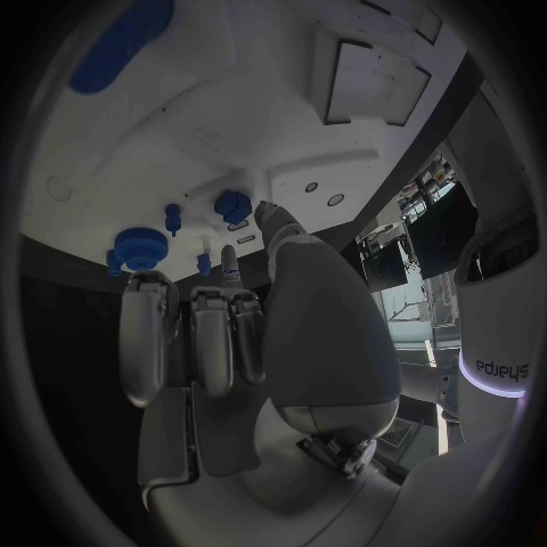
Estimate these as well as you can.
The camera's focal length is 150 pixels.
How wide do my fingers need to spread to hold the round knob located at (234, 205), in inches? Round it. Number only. 1
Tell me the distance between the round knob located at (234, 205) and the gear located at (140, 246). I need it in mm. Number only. 102
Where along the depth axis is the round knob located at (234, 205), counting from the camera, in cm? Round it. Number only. 12
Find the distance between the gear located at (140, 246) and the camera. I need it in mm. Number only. 119
